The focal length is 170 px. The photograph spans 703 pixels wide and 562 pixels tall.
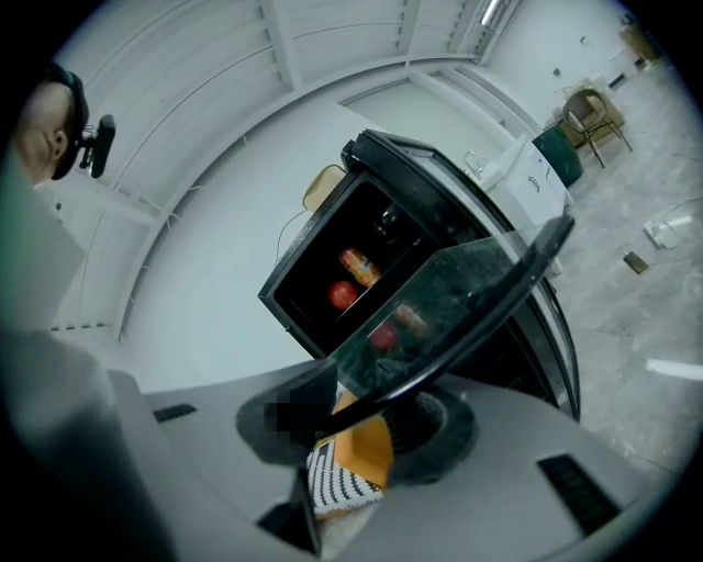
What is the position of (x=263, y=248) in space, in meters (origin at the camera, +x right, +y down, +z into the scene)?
(-0.662, -0.218, 1.067)

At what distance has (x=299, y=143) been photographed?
1.148 meters

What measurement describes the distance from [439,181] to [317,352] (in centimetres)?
36.7

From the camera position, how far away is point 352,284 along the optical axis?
0.424m

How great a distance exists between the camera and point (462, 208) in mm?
175

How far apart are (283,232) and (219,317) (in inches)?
32.38

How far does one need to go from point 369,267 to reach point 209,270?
1372 mm

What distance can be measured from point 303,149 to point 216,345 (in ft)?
5.656

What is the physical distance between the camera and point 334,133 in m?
1.157

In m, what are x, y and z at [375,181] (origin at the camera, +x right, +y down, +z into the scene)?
(0.030, -0.161, 0.248)

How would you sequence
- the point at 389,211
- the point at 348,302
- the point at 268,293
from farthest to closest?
the point at 348,302, the point at 268,293, the point at 389,211

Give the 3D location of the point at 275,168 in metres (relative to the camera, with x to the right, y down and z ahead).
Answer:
(-0.668, -0.909, 1.124)

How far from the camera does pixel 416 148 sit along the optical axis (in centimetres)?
30.0

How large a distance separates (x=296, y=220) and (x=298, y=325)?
37.59 inches

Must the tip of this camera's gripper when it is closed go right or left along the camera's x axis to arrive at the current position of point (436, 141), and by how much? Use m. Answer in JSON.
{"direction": "right", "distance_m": 0.735}

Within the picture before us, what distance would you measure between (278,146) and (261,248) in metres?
0.963

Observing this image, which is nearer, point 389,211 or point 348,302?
point 389,211

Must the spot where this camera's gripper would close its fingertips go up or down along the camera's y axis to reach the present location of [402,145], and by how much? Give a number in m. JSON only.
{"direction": "up", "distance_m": 0.304}

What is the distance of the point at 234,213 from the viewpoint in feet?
3.581

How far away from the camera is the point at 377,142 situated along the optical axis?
18.5 centimetres

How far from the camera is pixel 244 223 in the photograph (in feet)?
3.553

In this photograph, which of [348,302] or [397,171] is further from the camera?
[348,302]

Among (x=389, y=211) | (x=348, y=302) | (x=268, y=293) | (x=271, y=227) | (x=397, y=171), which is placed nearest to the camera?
(x=397, y=171)

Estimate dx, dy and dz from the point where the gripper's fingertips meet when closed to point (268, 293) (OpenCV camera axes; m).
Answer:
(-0.187, -0.022, 0.231)

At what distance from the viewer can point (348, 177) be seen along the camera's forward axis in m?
0.257

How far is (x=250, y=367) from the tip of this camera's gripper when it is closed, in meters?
1.307

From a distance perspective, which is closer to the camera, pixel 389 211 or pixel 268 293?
pixel 389 211
